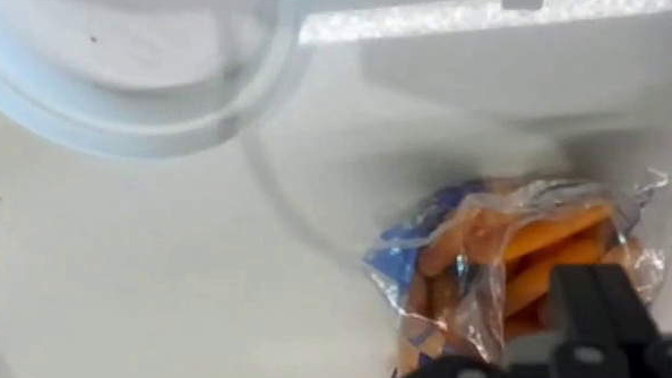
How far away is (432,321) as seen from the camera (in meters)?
0.234

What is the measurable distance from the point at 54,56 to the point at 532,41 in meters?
0.128

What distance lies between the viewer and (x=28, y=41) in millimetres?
233

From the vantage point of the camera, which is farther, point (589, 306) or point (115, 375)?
point (115, 375)

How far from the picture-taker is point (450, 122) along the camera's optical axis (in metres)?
0.237

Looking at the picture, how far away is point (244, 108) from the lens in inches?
9.12

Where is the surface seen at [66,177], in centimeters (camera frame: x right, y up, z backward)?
(-8.0, 0.3, -26.3)

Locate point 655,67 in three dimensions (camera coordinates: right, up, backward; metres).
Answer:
(0.087, 0.033, -0.219)

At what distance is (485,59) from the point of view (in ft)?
0.733

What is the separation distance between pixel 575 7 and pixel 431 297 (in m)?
0.088

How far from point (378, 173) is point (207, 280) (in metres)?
0.073

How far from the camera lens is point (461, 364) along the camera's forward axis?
0.119 m

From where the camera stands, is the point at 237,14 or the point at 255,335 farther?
the point at 255,335

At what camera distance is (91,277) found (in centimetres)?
28.6

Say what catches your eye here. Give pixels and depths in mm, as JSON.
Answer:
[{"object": "bag", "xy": [477, 299], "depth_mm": 226}]

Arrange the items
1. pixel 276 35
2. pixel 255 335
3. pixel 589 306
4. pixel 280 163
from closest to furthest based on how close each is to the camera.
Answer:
pixel 589 306 → pixel 276 35 → pixel 280 163 → pixel 255 335

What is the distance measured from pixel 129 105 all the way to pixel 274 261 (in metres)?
0.069

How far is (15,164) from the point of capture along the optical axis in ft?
0.859
